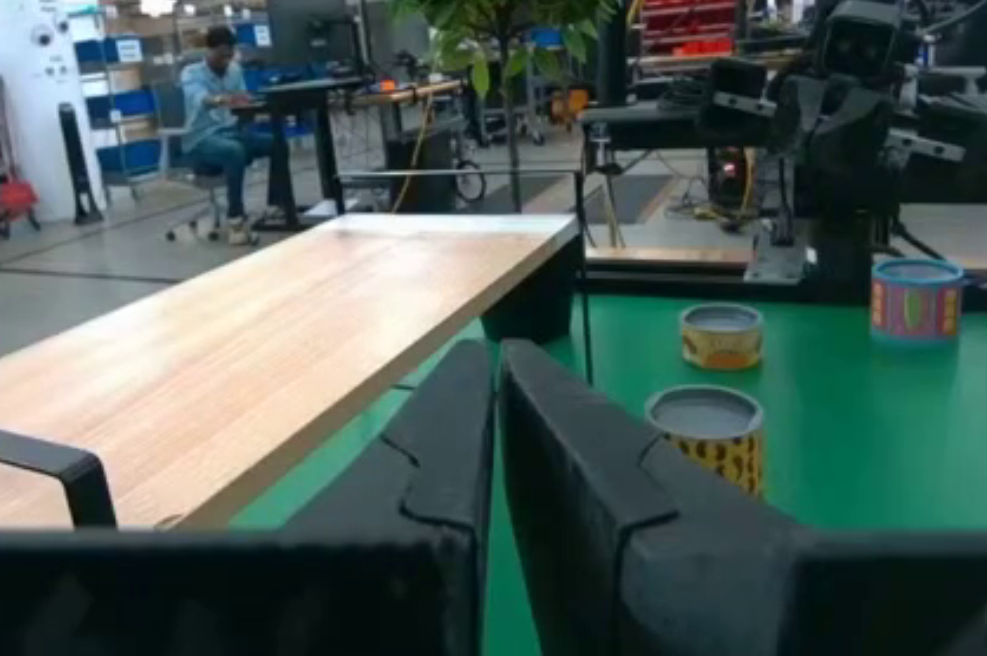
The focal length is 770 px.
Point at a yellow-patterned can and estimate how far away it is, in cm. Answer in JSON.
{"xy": [709, 418], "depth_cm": 42.9}
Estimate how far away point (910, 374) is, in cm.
55.5
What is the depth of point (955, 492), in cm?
41.6
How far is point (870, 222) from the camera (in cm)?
68.4
